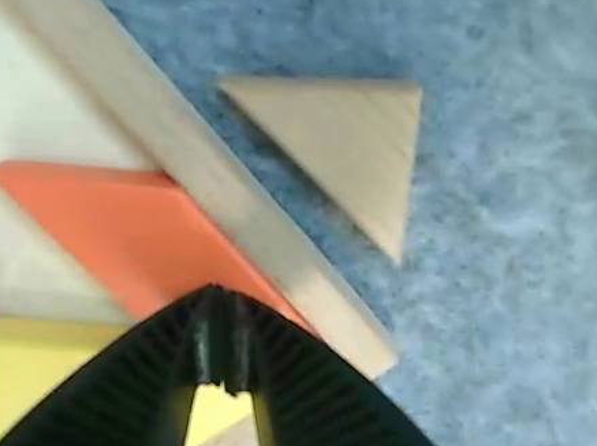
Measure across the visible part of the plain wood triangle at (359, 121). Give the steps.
Real span: about 2.2 cm
Edges: (306, 174), (400, 82)
Apparent span = sqrt((400 - 306)^2 + (174 - 82)^2) = 132 px
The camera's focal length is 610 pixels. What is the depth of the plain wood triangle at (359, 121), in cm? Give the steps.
Depth = focal length * real span / apparent span = 610 * 2.2 / 132 = 10.2 cm
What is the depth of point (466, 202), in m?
0.120
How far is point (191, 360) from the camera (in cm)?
10.6
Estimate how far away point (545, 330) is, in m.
0.130
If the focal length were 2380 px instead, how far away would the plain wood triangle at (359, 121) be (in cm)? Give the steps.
Depth = focal length * real span / apparent span = 2380 * 2.2 / 132 = 39.7 cm
